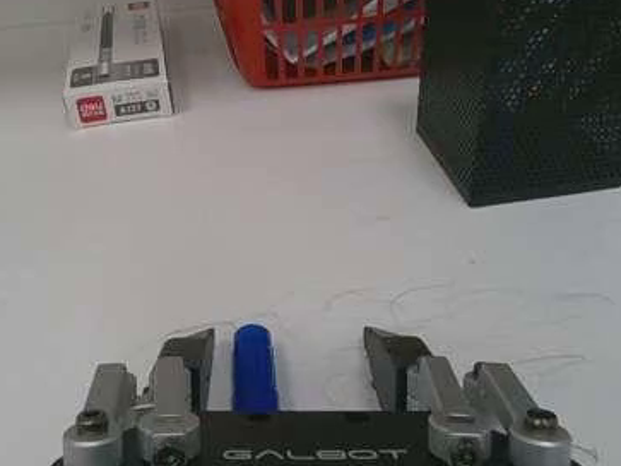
The extra depth of the point at column 185, row 314 over the blue pen at column 254, row 369 is 39 millimeters.
The distance from the camera to the point at column 178, row 53 comes out to 441 millimeters.
The range from the camera to the point at column 21, row 194 is 313 millimeters.
The picture puts the point at column 473, row 439 at a depth of 125 millimeters.
The depth of the point at column 129, row 167 is 329 millimeters.
